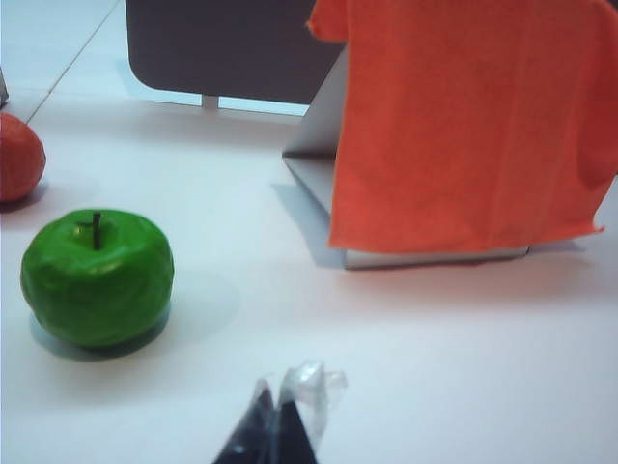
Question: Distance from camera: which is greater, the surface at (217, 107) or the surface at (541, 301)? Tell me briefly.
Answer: The surface at (217, 107) is the more distant one.

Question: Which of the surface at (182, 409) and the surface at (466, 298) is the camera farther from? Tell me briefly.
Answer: The surface at (466, 298).

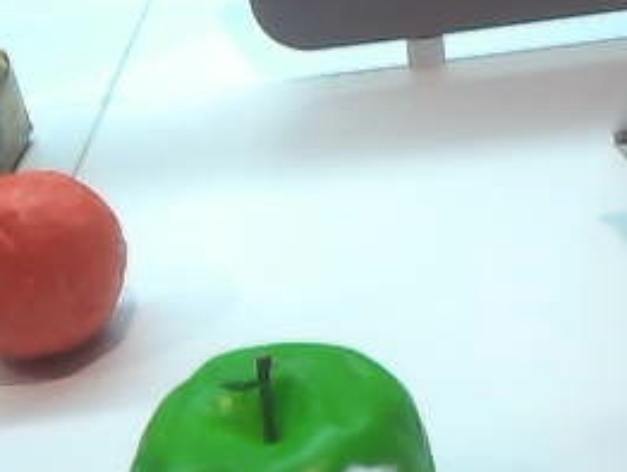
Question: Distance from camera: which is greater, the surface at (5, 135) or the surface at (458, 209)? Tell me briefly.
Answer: The surface at (5, 135) is the more distant one.

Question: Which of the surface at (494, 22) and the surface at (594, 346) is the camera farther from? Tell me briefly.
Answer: The surface at (494, 22).

